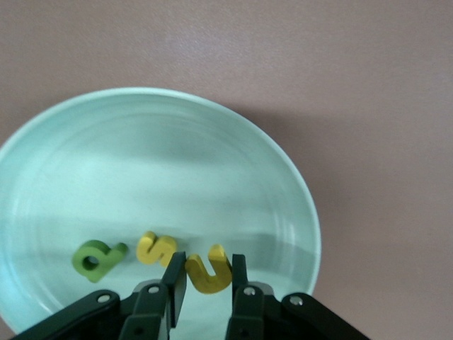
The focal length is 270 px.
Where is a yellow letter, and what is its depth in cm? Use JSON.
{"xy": [153, 249], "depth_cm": 17.5}
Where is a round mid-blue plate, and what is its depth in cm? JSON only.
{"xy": [115, 164], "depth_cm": 16.6}
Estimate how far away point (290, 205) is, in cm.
16.6
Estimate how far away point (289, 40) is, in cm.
15.7
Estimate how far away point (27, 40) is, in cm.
15.2
